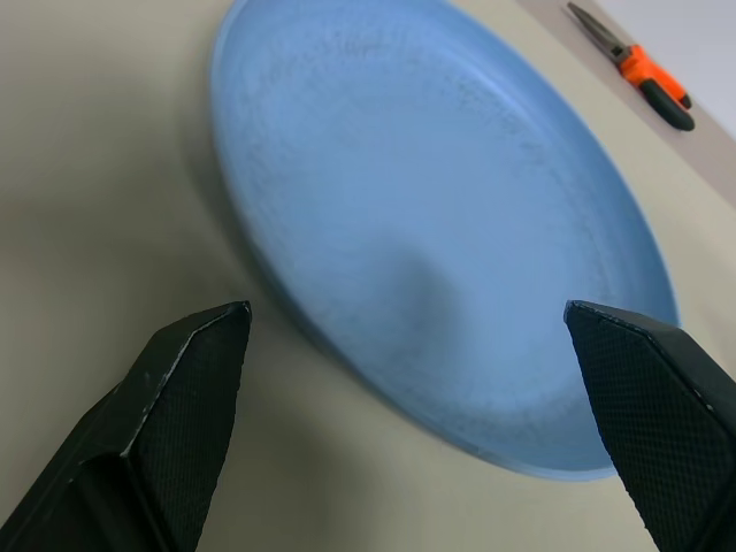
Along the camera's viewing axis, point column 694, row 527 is 2.5 inches out.
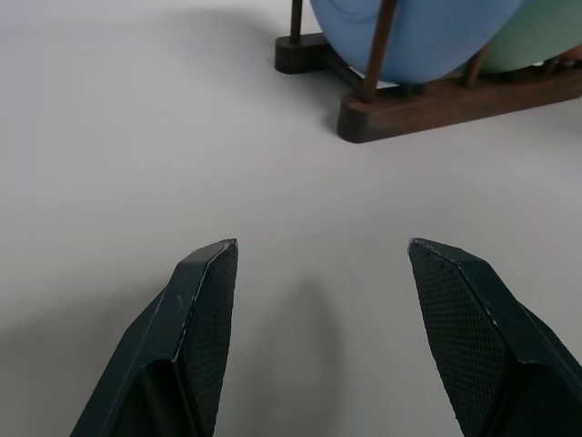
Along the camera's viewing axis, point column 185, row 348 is 2.4 inches out.
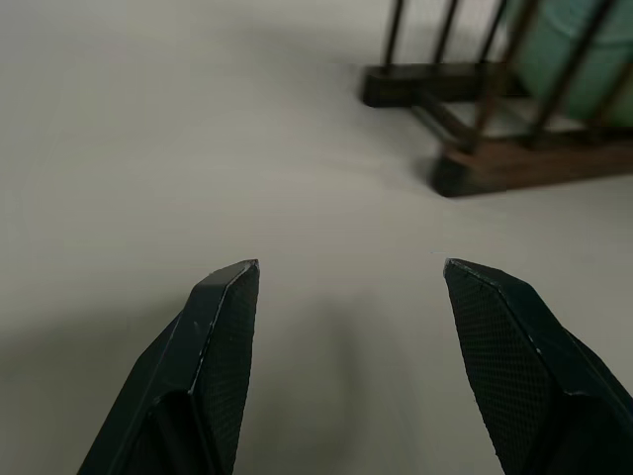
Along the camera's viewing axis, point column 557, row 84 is 7.3 inches out.
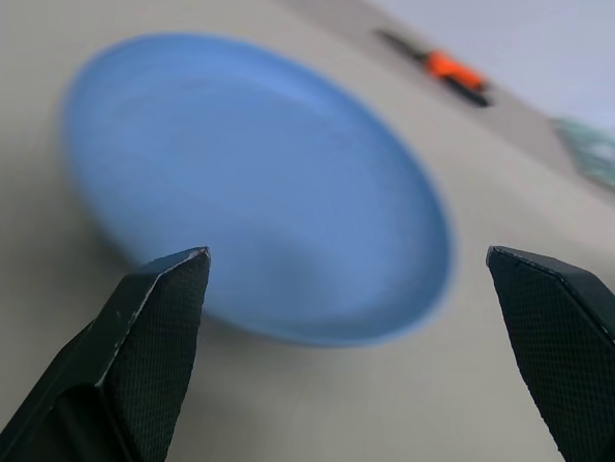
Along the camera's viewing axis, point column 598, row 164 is 21.9 inches out.
